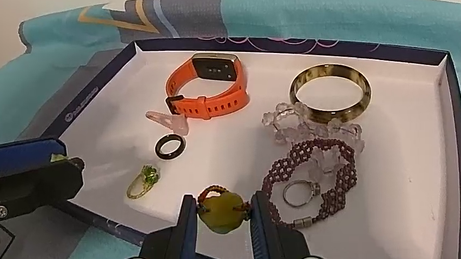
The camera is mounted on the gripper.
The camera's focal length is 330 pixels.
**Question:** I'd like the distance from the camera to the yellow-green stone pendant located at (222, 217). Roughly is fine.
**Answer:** About 12 centimeters.

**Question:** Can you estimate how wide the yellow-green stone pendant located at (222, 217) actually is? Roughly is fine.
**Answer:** About 2 centimeters.

